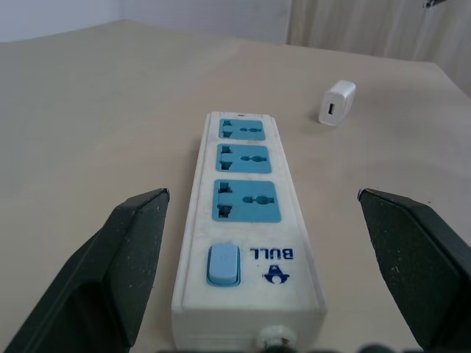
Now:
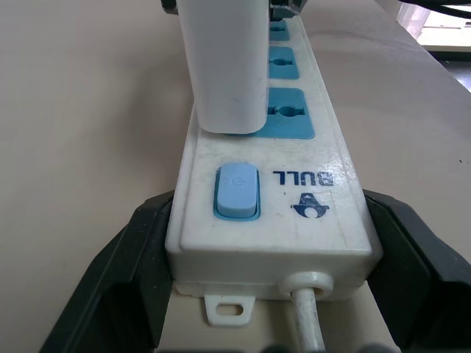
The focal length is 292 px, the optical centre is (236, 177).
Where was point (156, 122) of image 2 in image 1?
hidden
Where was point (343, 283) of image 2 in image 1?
on the gripper
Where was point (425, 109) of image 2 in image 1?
out of view
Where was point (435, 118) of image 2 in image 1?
out of view
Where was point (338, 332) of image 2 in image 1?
out of view
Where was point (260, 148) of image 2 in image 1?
moved
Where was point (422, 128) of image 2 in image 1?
out of view
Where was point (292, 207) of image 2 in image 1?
moved
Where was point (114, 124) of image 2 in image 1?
hidden
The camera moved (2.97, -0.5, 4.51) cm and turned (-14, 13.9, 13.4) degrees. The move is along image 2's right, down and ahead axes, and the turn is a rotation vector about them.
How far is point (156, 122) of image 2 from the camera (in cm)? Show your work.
Match in image 1: hidden, so can't triangulate
Estimated depth ≈ 15.5 cm
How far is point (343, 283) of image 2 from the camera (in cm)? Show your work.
Match in image 1: it moves with the camera, so can't triangulate
Estimated depth ≈ 8.5 cm
